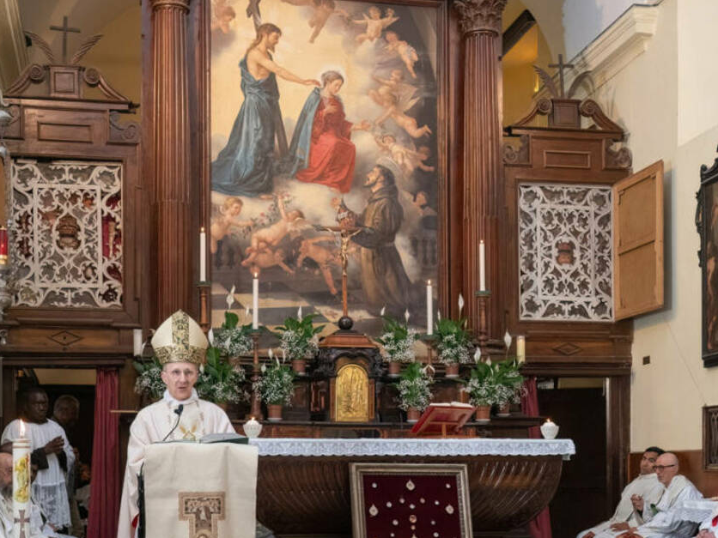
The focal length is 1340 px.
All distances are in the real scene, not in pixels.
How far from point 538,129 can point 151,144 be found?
378 cm

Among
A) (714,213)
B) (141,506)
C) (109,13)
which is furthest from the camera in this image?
(109,13)

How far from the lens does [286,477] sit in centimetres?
815

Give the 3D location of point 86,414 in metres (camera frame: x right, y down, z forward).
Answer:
(-3.41, 1.83, 16.70)

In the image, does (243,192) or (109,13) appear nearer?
(243,192)

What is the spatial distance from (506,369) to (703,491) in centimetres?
196

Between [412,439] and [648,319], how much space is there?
5.08m

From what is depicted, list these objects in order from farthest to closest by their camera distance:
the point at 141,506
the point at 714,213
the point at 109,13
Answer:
the point at 109,13, the point at 714,213, the point at 141,506

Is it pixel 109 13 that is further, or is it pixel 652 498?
pixel 109 13

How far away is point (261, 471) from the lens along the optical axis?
8.11 metres

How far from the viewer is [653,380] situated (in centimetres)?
1252

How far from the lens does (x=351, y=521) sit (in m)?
8.31

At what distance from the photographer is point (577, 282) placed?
12968 millimetres

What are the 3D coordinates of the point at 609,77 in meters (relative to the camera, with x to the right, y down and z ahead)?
(2.57, -1.97, 13.77)

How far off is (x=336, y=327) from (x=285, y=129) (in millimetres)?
1929

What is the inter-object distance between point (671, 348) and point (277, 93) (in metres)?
4.33

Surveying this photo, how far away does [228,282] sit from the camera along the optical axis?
12158 millimetres

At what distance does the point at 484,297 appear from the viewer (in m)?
12.1

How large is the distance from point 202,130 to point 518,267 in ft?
10.7

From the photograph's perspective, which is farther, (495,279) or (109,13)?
(109,13)

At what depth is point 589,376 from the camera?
42.3 feet

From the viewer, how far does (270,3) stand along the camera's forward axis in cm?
1272

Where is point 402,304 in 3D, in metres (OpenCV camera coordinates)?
(0.41, 0.33, 12.52)
